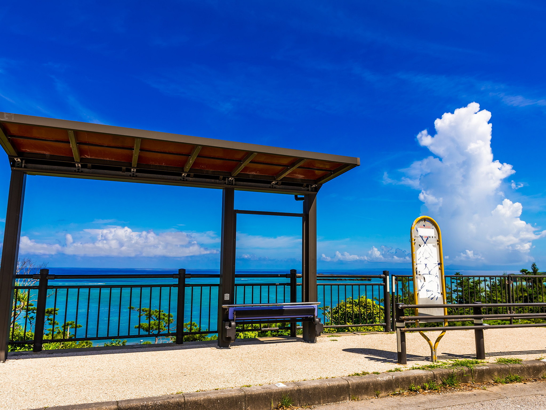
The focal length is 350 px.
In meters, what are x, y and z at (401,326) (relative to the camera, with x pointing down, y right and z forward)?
(1.76, 1.87, 5.14)

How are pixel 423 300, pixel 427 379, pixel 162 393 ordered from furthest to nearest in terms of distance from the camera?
pixel 423 300
pixel 427 379
pixel 162 393

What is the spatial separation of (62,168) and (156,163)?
55.3 inches

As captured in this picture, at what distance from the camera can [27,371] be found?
4.60m

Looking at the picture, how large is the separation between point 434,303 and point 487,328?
0.89 metres

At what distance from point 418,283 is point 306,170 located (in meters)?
2.66

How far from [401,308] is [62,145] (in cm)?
542

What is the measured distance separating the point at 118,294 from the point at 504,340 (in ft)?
209

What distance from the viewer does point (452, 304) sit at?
17.3ft

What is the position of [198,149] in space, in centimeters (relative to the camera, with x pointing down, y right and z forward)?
(-82, -110, 523)

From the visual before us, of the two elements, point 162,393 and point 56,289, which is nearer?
point 162,393

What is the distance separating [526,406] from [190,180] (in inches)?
218

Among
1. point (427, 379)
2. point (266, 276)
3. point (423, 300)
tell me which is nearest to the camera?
point (427, 379)

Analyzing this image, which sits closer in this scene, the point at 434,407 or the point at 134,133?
the point at 434,407

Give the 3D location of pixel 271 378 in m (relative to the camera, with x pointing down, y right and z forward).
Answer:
(2.09, -0.02, 4.29)

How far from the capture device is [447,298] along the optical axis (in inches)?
311

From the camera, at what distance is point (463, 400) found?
13.5 feet

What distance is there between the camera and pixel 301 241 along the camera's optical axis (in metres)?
7.02

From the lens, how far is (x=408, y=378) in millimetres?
4449

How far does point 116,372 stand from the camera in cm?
455

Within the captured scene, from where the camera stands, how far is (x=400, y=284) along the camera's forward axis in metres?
8.80

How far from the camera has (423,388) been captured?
4.47 meters

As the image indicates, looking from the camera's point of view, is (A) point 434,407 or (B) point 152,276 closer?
(A) point 434,407
